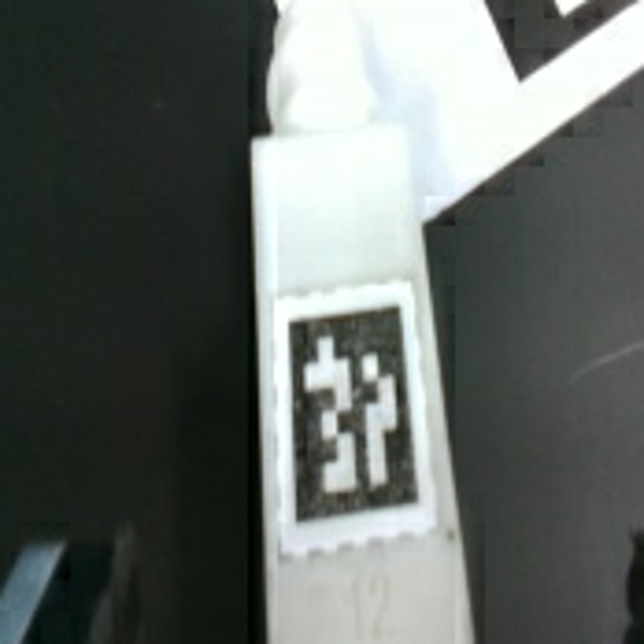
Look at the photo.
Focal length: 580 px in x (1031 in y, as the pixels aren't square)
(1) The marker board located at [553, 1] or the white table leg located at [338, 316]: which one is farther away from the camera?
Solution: marker board
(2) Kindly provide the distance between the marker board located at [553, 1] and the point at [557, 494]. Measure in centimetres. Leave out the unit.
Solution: 7.9
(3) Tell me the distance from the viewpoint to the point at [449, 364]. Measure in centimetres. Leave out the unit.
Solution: 13.1
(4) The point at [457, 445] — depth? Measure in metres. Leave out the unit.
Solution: 0.126
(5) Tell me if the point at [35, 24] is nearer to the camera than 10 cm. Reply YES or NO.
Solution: NO
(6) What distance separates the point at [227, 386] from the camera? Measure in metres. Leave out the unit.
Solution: 0.129
